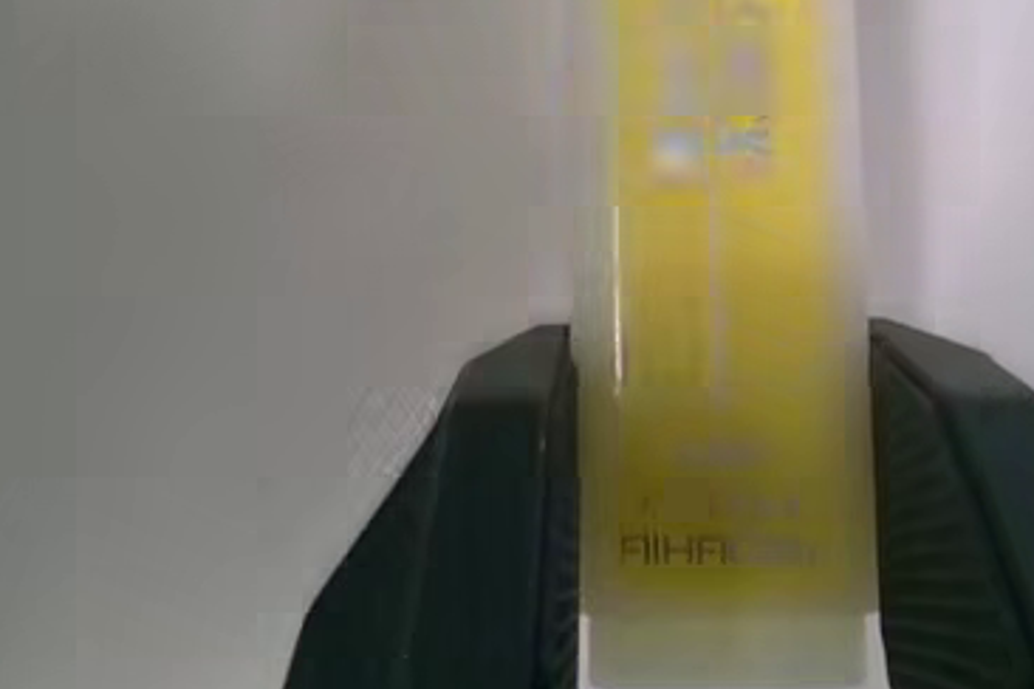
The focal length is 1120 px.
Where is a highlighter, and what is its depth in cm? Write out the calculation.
Location: (718, 179)
Endpoints: (583, 133), (852, 127)
Span in the image = sqrt((852 - 583)**2 + (133 - 127)**2) = 269 px
True span ~ 2.0 cm
Depth = focal length * true span / span in the image = 1120 * 2.0 / 269 = 8.3 cm
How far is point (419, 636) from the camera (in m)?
0.06
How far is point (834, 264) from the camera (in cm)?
8.4
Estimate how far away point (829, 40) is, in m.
0.09
